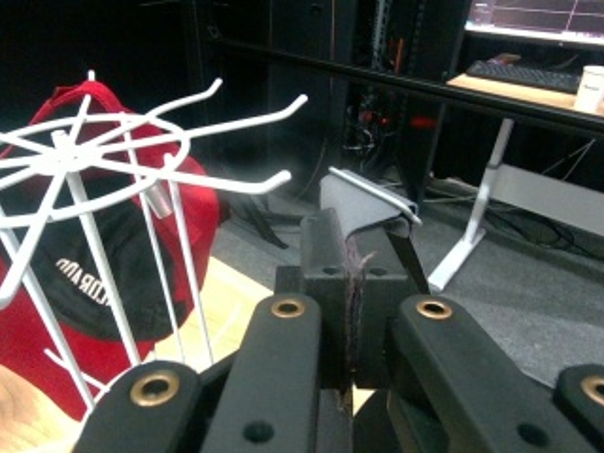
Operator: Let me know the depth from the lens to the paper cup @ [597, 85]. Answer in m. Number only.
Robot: 0.986
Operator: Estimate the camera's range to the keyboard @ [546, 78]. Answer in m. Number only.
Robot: 1.180
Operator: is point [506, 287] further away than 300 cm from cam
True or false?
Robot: false
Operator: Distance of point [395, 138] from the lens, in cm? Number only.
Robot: 209.4
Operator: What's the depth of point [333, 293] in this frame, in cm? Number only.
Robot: 8.0
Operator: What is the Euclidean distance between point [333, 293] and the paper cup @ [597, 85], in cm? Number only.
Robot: 119.8
